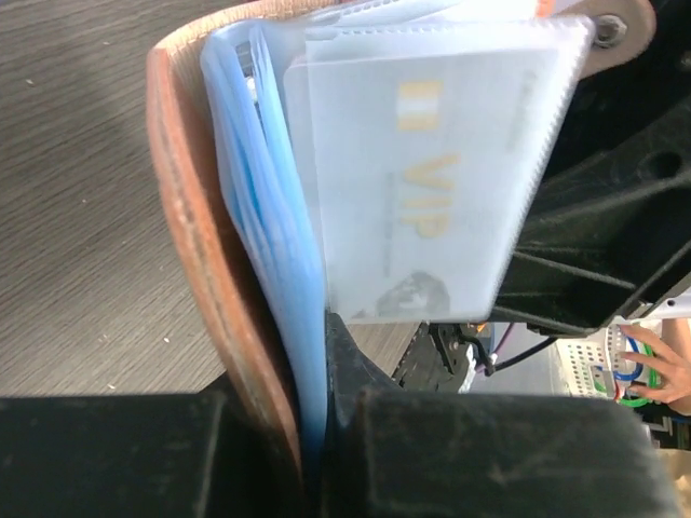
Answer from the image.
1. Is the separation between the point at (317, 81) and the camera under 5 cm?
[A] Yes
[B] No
B
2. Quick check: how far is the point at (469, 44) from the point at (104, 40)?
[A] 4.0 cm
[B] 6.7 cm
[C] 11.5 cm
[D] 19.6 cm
D
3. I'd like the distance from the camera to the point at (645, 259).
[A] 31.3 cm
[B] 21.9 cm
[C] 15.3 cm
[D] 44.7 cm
C
